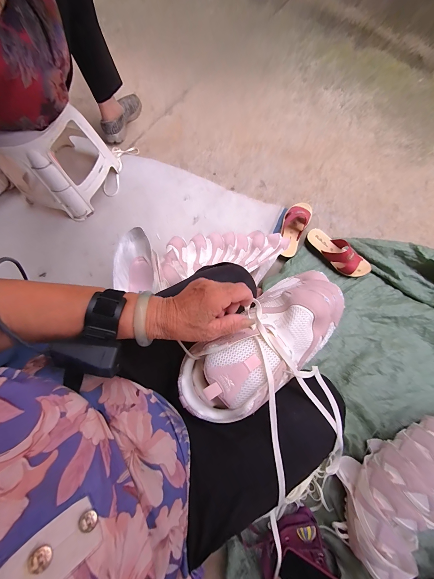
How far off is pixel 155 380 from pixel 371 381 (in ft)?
2.187

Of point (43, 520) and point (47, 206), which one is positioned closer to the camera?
point (43, 520)

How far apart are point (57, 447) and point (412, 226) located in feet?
3.684

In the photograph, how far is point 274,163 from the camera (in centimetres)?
96.8

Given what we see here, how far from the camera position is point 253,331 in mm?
336

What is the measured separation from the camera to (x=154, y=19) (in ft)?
4.286

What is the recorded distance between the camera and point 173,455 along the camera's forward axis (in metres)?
0.307

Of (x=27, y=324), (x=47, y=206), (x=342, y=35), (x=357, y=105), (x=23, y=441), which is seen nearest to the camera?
(x=23, y=441)

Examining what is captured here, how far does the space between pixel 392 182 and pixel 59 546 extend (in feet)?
4.039

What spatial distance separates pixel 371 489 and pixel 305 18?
1.903 metres

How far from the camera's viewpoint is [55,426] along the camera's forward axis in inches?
7.86

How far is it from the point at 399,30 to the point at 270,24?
601 millimetres

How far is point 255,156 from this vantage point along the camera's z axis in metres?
0.981

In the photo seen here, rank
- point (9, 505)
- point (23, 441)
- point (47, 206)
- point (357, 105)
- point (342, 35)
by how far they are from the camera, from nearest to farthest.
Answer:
point (9, 505) < point (23, 441) < point (47, 206) < point (357, 105) < point (342, 35)

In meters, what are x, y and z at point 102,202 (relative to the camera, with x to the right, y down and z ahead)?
(-0.423, -0.321, 0.923)

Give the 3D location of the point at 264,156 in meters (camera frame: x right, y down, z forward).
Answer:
(0.183, -0.516, 0.979)

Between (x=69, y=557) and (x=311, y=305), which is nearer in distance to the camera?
(x=69, y=557)

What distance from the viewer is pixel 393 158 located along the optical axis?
97.4 cm

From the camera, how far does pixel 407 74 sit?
111.1 cm

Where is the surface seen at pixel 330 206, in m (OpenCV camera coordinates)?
(0.413, -0.301, 0.914)

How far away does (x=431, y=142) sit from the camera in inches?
39.15

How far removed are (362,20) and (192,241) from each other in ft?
4.687
